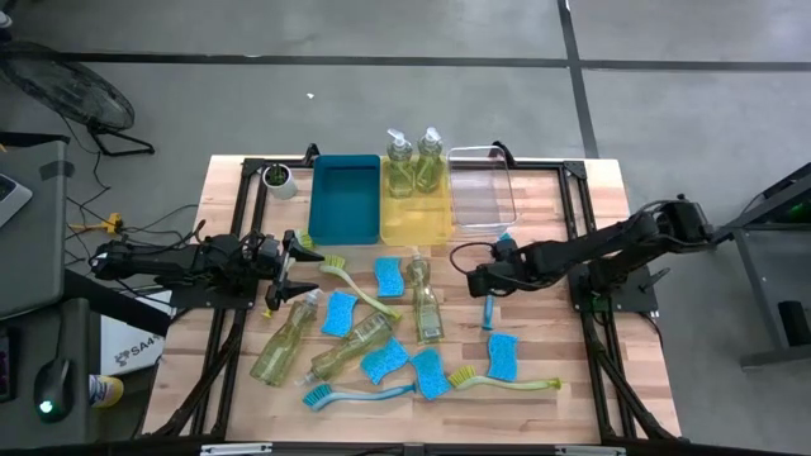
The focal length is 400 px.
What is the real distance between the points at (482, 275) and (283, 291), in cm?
41.1
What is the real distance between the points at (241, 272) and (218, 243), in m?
0.09
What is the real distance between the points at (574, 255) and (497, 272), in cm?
14.6
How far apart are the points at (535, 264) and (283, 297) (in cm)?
51.1
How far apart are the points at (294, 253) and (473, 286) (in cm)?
41.0
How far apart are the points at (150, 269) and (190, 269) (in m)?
0.14
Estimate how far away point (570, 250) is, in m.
0.74
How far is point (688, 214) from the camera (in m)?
0.68
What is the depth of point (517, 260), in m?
0.80
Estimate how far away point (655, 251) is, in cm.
75.3
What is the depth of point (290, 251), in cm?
90.8
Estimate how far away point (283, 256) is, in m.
0.90
